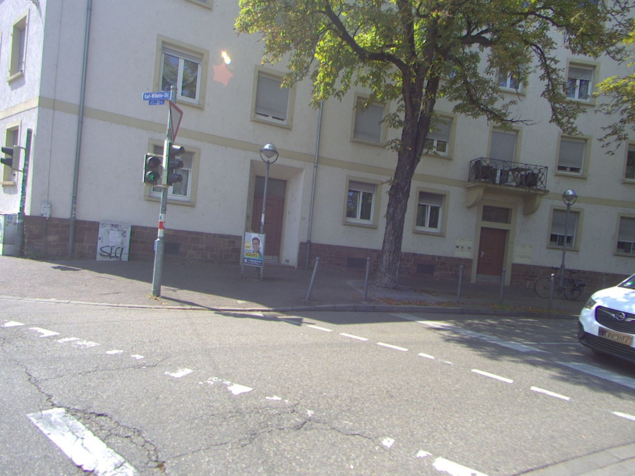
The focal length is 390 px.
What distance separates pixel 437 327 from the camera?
774 cm

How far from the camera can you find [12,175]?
12.0 m

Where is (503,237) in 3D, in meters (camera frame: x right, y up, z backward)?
(7.98, 0.03, -16.64)

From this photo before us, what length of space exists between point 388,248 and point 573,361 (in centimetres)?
603

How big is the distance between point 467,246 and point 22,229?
1509 cm

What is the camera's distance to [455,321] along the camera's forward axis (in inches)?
338

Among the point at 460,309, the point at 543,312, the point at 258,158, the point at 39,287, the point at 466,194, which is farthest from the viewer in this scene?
the point at 466,194

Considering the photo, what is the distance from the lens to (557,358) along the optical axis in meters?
6.03

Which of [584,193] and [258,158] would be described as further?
[584,193]

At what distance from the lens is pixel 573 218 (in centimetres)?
1677

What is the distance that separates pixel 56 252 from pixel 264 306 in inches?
260

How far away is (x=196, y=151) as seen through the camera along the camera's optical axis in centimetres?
1259

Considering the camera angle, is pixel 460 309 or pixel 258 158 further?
pixel 258 158

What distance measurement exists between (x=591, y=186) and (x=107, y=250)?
18.7m

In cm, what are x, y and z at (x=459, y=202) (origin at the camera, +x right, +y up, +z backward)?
(585, 138, -1599)

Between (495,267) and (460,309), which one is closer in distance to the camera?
(460,309)

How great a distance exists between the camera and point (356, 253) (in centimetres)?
1491

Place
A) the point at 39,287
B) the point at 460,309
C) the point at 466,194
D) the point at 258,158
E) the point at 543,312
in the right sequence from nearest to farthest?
1. the point at 39,287
2. the point at 460,309
3. the point at 543,312
4. the point at 258,158
5. the point at 466,194

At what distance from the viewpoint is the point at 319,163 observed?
47.1 feet

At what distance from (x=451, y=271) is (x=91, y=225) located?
12908 millimetres

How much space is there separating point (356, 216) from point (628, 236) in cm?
1225

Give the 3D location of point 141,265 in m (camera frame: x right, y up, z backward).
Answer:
(-4.94, -0.75, -11.13)

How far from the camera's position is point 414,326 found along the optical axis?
763cm
